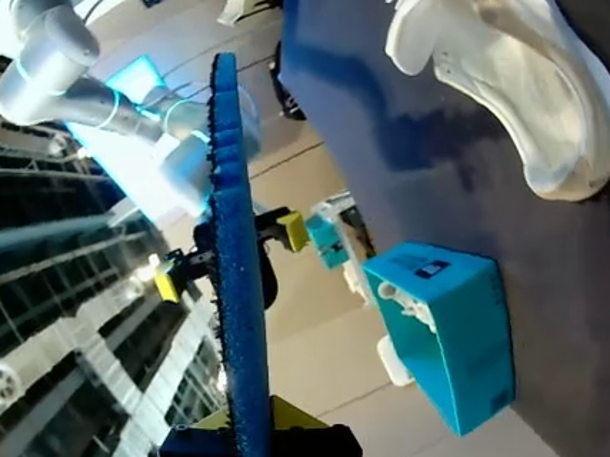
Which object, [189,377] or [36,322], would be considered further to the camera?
[189,377]

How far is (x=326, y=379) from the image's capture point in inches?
96.17

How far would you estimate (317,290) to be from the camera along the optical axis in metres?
2.663

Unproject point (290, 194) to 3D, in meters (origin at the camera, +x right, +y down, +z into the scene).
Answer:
(-0.110, -0.270, 2.423)

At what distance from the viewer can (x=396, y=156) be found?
22.85 inches

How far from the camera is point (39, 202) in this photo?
4.281 meters

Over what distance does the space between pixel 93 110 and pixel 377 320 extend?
8.731 feet

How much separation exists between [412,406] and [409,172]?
6.794 feet

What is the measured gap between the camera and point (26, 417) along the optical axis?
2305 mm

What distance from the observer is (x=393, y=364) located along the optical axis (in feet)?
7.232

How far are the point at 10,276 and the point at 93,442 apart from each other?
3.186 meters

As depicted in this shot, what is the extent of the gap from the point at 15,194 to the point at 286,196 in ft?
17.761

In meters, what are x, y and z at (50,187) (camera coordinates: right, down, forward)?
(-5.233, -1.153, 4.697)

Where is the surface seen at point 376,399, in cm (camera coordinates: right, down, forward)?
(63.8, 137.5, 217.6)

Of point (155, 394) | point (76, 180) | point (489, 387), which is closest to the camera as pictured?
point (489, 387)

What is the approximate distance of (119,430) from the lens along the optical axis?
3.662 metres

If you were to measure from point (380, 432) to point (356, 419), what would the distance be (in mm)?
285

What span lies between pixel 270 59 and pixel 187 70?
61.3cm

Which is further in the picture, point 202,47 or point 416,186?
point 202,47

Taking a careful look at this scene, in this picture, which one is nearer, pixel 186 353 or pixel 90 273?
pixel 90 273

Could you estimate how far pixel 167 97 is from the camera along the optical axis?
0.584m

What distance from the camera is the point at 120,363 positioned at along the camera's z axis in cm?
450.1

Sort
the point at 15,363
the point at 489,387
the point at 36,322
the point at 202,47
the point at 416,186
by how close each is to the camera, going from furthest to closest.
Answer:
the point at 36,322, the point at 15,363, the point at 202,47, the point at 416,186, the point at 489,387
